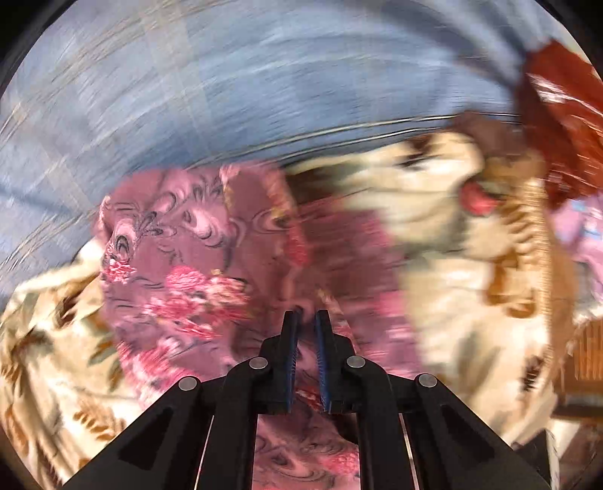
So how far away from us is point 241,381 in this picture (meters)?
0.059 meters

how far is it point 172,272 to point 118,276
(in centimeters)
5.5 centimeters

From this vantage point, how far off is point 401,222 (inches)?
7.9 inches

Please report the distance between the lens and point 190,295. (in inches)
5.3 inches

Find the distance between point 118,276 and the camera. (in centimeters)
13.5 centimeters

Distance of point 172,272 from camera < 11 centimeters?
no

